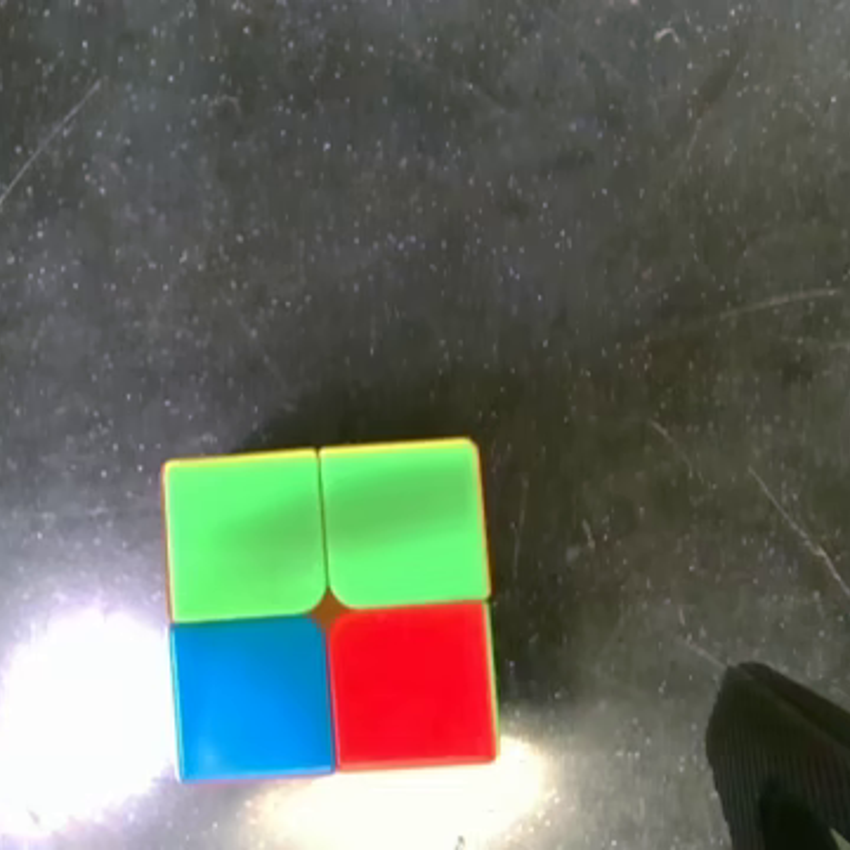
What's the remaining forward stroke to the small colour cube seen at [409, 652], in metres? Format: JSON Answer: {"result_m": 0.016}
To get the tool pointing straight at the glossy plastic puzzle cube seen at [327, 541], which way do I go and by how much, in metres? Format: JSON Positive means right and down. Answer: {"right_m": -0.004, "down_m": -0.002}
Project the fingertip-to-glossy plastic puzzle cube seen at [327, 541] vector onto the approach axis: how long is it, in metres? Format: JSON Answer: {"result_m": 0.025}
